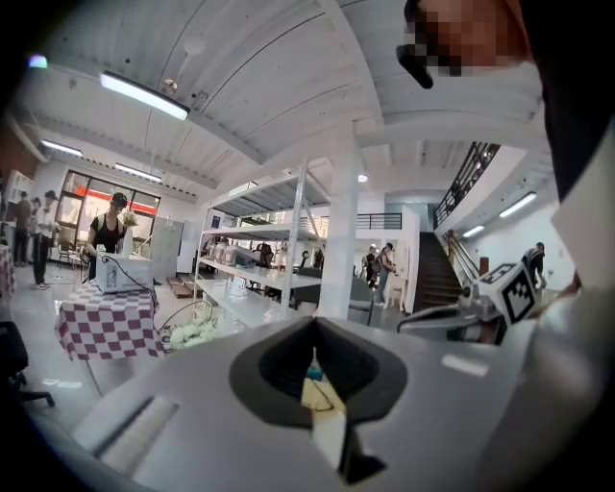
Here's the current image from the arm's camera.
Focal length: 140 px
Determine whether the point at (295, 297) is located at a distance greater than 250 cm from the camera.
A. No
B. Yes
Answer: A. No
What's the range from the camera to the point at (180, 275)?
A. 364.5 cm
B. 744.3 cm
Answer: A. 364.5 cm
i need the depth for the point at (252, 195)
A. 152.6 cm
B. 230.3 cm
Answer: A. 152.6 cm
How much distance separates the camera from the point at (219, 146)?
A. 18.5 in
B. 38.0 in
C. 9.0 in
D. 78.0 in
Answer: D. 78.0 in
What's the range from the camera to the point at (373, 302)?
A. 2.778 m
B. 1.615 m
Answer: B. 1.615 m
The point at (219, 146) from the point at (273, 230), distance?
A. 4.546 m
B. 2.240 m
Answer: B. 2.240 m
